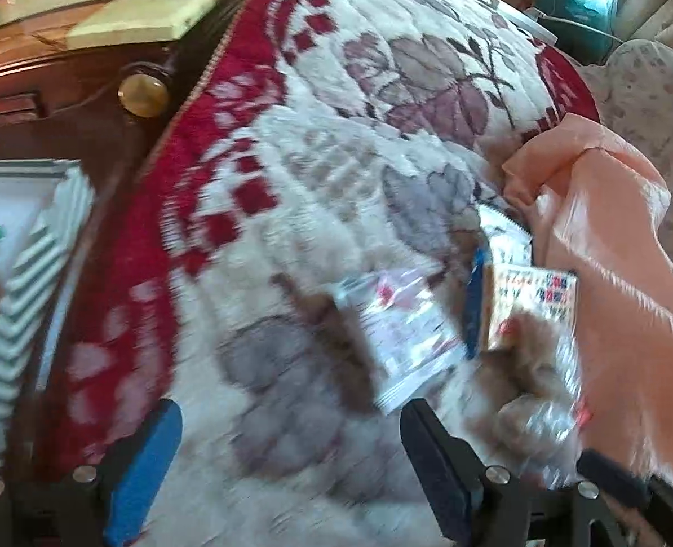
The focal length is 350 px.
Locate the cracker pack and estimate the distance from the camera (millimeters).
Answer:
(532,307), 219 millimeters

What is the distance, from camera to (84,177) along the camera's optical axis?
0.510 ft

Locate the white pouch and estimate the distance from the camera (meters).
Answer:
[402,335], 0.178 meters

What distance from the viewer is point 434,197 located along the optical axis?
0.274m

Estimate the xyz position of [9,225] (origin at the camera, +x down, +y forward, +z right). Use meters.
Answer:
(-0.039, 0.145, -0.204)

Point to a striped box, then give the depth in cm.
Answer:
(30, 284), 12.2 cm

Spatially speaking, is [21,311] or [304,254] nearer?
[21,311]

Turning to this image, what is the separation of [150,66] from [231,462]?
1.587 ft

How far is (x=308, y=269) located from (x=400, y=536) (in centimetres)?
16.3

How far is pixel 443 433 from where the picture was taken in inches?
3.57

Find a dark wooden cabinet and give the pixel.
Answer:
[13,87]

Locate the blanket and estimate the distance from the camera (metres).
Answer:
[352, 92], 0.323 metres

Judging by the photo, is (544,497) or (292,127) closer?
(544,497)

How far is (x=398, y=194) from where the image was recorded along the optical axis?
0.258 meters

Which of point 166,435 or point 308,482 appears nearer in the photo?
point 166,435

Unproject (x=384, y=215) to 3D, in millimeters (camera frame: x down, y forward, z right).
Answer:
(-42, 243, 35)

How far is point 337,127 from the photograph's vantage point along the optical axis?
276 mm

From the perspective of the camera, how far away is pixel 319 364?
178 millimetres

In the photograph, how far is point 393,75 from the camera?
0.319m

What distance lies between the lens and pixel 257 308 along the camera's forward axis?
0.185 m

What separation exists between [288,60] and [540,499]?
383mm

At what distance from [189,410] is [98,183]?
0.166 meters
